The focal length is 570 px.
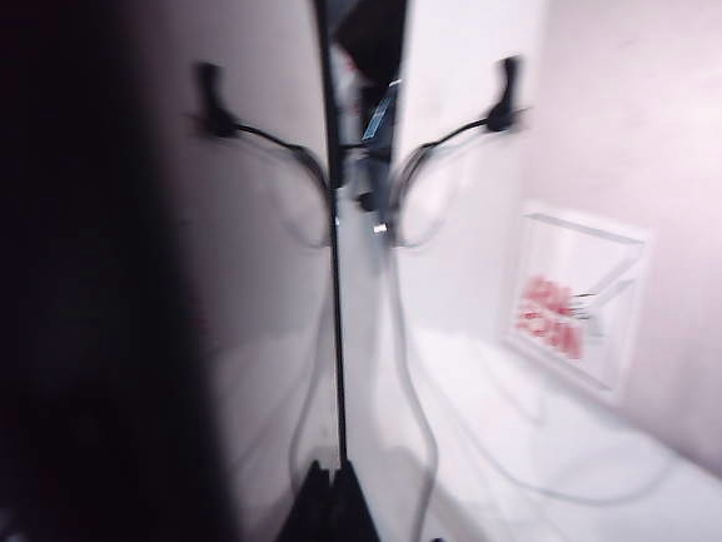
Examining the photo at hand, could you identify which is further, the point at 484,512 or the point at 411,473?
the point at 411,473

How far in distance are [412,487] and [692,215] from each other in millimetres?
369

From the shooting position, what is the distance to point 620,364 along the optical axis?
0.279 metres

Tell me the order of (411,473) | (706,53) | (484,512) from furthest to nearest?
(411,473) → (484,512) → (706,53)

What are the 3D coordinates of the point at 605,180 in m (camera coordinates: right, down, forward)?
(0.121, -0.045, 0.283)

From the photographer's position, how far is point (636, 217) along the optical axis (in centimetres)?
26.6

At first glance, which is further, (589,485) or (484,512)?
(484,512)

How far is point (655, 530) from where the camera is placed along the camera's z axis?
0.278m

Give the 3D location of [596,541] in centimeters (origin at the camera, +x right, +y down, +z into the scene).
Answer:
(13.0, 14.9, 31.6)

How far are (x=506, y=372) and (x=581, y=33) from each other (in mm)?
211

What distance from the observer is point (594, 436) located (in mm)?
311

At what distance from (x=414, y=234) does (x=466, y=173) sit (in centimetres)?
9.1

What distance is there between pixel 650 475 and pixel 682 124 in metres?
0.166

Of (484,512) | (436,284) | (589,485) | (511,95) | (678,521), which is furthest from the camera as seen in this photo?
(436,284)

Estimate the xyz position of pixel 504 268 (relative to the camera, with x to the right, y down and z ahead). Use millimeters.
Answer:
(96, -2, 378)

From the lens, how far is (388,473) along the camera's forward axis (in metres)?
0.564

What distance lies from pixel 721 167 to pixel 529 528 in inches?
10.00

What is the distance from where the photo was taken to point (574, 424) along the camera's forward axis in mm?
324

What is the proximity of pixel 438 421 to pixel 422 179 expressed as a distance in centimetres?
20.3

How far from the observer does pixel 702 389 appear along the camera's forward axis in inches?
9.44

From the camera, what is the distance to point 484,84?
402mm

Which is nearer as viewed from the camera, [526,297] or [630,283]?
[630,283]

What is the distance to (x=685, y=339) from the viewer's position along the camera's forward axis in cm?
24.6
